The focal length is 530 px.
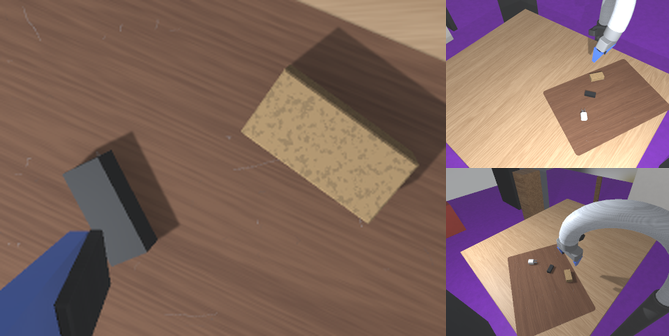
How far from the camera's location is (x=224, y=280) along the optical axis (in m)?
0.26

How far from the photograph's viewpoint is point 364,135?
203mm

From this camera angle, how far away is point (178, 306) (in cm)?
26.8

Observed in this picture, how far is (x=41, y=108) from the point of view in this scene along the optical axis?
0.26 metres

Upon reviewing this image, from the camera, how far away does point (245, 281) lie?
0.26 meters

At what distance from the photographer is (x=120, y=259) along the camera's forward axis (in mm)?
252

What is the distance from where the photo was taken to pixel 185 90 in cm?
23.8

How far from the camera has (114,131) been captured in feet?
0.82

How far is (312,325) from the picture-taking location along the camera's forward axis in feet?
0.84
